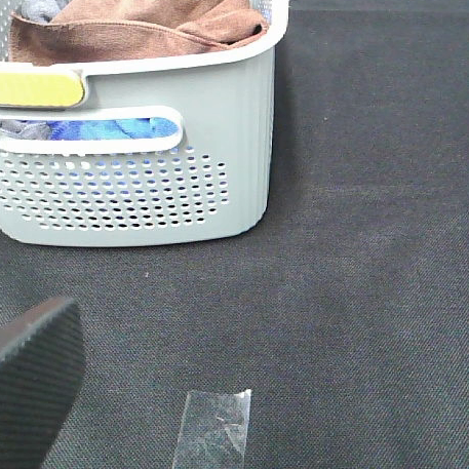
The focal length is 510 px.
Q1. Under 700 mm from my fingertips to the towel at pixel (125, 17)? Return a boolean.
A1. true

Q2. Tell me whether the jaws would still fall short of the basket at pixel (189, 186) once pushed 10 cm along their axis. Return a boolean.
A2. true

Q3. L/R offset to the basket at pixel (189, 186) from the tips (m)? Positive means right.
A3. -0.066

